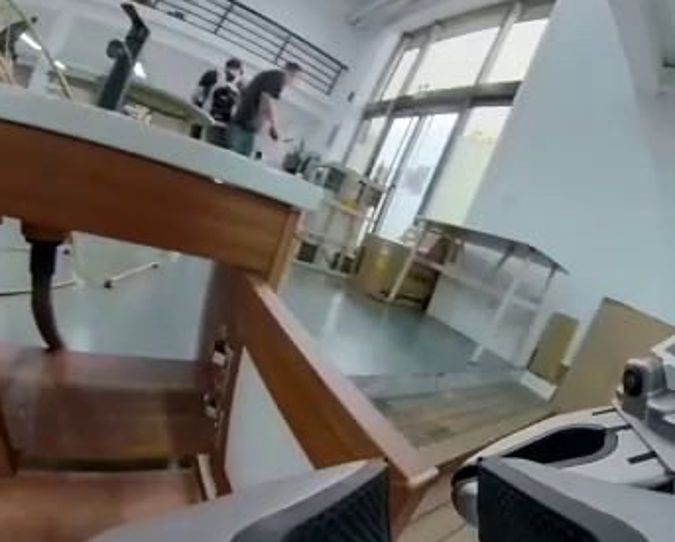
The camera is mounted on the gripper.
What is the direct line distance between point (368, 527) and point (634, 375), in centimetres? Tell me briefly.
Roughly 15 cm.
distance from point (526, 477) to point (359, 133), in centimetres? Tell me briefly.
545 cm or so.
How much distance lies between point (605, 205) and point (410, 316), point to point, in centimetres? Tell me briefly.
Close to 164 cm.
Is point (634, 375) more in the foreground than point (526, 477)?
No
the camera and point (359, 133) less than 200 cm apart?
No
what is distance of point (410, 56) to the camera
Answer in centimetres. Tell me briefly.
443 cm from the camera.
From where the camera stands, is point (368, 527) or point (410, 316) closer? Tell me briefly.
Should be point (368, 527).
Is the separation between point (605, 205) and the camera under 100 cm?
No
